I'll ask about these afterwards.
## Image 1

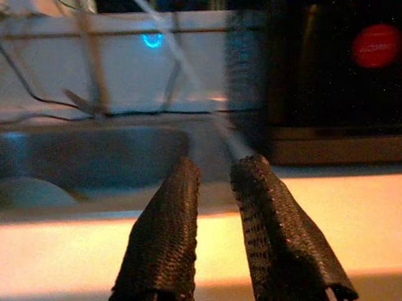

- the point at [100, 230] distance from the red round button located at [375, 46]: 30.3 centimetres
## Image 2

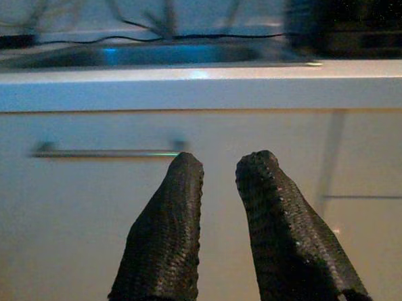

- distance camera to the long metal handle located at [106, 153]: 36.2 centimetres
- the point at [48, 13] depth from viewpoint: 78.7 centimetres
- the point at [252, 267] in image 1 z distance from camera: 7.4 centimetres
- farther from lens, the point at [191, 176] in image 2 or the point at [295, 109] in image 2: the point at [295, 109] in image 2
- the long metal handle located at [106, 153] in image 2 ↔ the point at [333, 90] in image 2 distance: 28.9 centimetres
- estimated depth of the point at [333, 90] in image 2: 29.6 centimetres
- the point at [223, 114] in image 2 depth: 32.1 centimetres
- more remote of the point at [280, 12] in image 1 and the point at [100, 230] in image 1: the point at [280, 12] in image 1
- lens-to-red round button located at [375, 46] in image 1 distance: 24.8 centimetres
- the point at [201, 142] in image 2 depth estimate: 34.5 centimetres
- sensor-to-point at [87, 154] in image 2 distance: 36.5 centimetres
